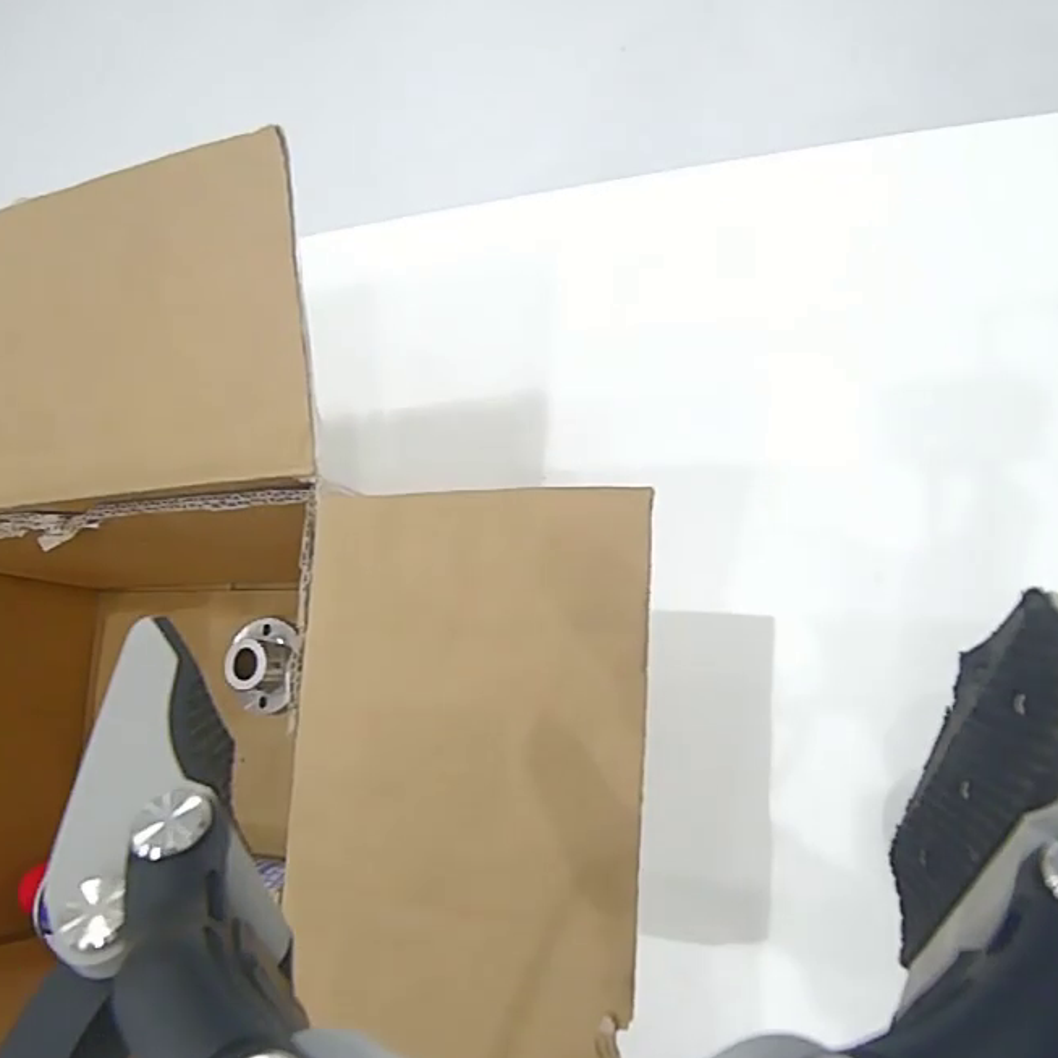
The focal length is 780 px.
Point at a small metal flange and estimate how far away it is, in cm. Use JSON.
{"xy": [258, 662], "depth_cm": 42.8}
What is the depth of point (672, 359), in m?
0.404
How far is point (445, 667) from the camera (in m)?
0.240
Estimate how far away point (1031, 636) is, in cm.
8.5
